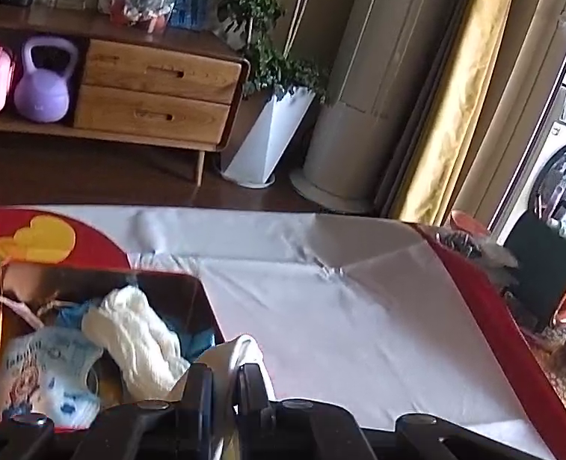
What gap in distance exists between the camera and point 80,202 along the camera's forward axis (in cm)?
160.0

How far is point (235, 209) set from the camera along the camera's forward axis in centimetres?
191.8

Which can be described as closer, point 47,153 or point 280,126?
point 47,153

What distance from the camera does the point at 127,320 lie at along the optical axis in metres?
0.39

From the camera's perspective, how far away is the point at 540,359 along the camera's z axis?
708mm

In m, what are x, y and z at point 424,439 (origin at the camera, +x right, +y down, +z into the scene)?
(0.023, 0.033, 0.084)

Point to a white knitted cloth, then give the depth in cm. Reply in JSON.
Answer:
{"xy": [135, 340], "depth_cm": 37.9}

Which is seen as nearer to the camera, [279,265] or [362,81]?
[279,265]

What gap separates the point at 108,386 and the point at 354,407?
24.1cm

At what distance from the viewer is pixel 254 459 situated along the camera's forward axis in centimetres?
9.7

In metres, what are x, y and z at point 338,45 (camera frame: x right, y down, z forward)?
(0.219, -0.697, 2.040)

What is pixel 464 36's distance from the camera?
5.619 ft

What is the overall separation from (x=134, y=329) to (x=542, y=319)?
0.61 m

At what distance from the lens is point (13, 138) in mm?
1774

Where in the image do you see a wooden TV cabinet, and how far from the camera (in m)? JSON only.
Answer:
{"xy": [94, 82], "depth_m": 1.603}

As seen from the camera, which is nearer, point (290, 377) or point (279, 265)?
point (290, 377)

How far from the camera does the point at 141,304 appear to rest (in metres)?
0.43

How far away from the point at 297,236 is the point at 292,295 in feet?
0.47

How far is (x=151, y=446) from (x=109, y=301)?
34.1 cm

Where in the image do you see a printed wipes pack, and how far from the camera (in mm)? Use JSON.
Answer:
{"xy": [45, 374], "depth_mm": 360}
